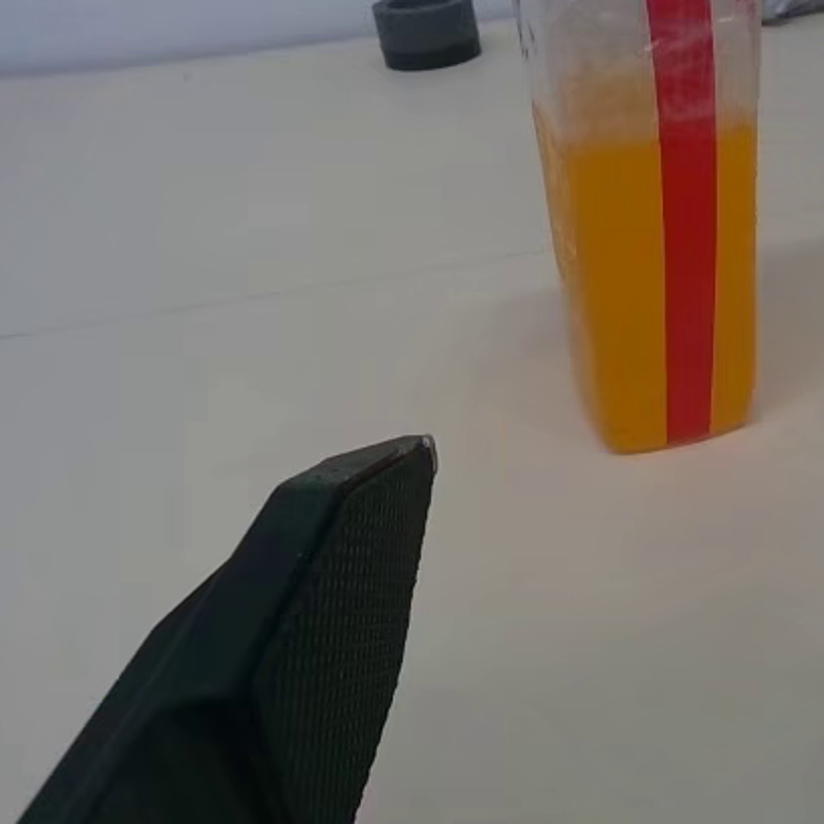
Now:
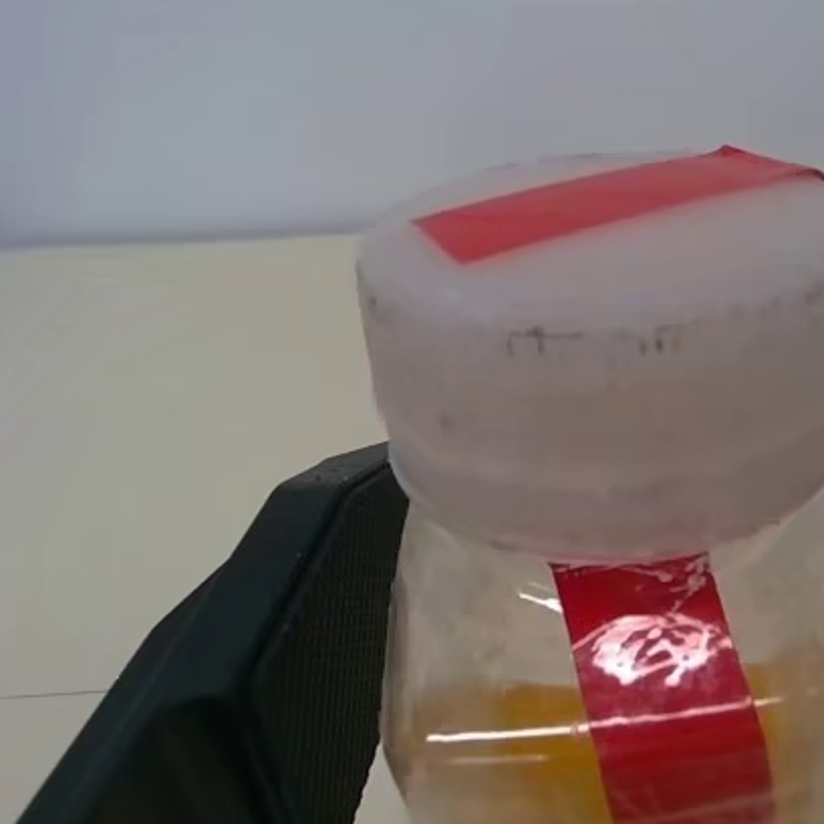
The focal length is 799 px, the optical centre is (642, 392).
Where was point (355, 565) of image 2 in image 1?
on the gripper
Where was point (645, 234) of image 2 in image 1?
out of view
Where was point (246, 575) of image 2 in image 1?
on the gripper
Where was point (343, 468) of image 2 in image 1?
on the gripper
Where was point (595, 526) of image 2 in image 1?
out of view
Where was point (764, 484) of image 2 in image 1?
out of view
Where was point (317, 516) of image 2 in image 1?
on the gripper
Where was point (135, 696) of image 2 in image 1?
on the gripper
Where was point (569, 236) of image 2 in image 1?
out of view
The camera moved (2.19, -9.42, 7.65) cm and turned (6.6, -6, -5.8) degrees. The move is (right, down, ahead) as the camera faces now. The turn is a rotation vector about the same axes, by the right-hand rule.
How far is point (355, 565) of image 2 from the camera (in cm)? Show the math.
In image 1: it moves with the camera, so can't triangulate
Depth ≈ 7.3 cm
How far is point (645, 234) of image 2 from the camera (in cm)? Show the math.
In image 1: out of view, so can't triangulate
Depth ≈ 6.2 cm
